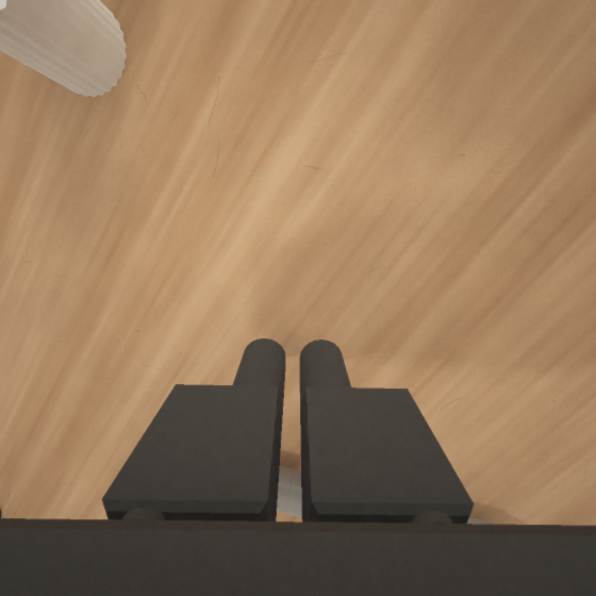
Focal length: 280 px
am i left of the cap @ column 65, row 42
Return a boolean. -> False
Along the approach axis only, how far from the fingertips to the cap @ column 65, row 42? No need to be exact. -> Around 1 centimeter forward.
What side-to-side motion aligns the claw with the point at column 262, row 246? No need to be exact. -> 1 centimeter left or so.
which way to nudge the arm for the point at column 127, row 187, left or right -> Confirmed: left.
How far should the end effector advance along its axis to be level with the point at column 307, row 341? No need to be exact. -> 1 centimeter from the fingertips.
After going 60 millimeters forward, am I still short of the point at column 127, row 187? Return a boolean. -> False
